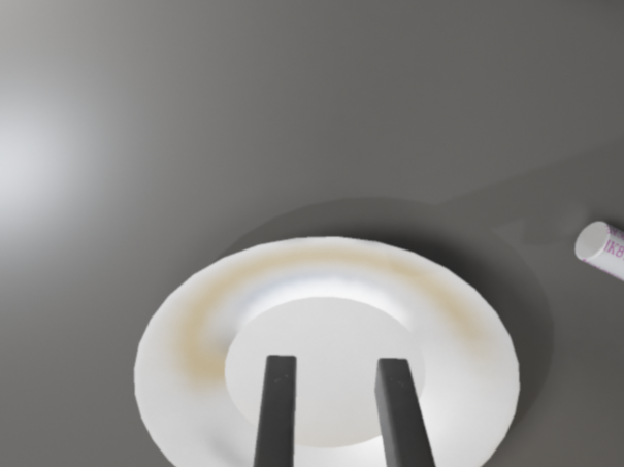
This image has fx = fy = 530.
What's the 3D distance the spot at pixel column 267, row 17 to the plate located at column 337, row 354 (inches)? 4.9 inches.
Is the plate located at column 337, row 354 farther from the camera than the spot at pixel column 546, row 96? Yes.
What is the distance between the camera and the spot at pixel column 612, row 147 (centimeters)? 17.0 centimeters.
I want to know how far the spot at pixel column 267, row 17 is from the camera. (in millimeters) 154 millimeters.
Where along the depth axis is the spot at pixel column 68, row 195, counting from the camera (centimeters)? 18.2 centimeters.
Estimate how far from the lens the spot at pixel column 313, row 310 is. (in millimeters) 198 millimeters.
